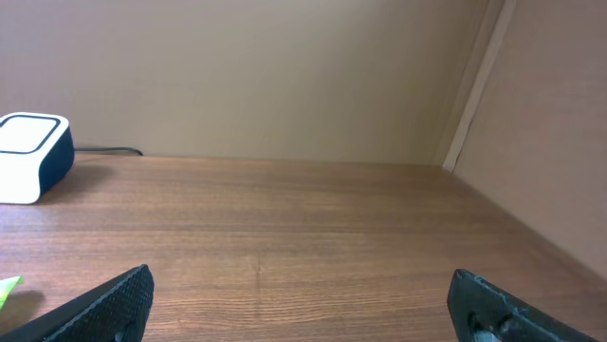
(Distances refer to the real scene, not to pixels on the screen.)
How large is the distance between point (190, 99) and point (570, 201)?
661 mm

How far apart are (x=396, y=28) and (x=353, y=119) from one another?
189 millimetres

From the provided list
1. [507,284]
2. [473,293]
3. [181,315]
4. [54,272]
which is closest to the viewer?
[473,293]

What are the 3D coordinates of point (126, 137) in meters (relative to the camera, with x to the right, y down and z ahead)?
(-0.321, -0.060, 0.564)

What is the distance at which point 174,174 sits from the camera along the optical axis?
1.744ft

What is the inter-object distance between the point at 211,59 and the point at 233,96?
74 mm

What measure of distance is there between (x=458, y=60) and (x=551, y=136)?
23.1cm

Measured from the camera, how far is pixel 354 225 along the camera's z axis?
0.464m

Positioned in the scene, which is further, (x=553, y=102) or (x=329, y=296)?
(x=553, y=102)

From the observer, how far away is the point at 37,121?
0.443 meters

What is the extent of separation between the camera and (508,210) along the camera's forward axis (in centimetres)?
58.4

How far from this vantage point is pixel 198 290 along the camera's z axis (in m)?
0.317

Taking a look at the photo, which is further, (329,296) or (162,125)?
(162,125)

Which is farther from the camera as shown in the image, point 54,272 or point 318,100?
point 318,100

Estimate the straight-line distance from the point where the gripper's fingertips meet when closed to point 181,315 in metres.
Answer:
0.245

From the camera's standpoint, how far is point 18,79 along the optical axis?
19.22 inches

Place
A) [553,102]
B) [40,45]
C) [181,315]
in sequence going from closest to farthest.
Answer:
[181,315] < [40,45] < [553,102]

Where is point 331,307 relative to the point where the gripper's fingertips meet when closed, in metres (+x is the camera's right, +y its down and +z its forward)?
(0.032, 0.108, 0.225)

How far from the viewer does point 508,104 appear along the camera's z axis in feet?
1.983

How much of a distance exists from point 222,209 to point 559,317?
0.441 m

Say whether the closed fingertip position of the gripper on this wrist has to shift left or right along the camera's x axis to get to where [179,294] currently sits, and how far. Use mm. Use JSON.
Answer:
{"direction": "left", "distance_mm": 122}

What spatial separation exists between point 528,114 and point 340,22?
0.386 m

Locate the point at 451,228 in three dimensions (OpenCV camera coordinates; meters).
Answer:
(0.245, 0.095, 0.496)

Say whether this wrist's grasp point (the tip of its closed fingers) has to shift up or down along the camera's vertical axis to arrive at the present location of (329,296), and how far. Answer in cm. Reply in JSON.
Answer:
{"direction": "down", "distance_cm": 10.3}

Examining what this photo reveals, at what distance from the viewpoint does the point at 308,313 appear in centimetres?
30.9

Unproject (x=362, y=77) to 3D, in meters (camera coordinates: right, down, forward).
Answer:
(0.123, -0.183, 0.610)

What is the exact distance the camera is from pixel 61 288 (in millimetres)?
297
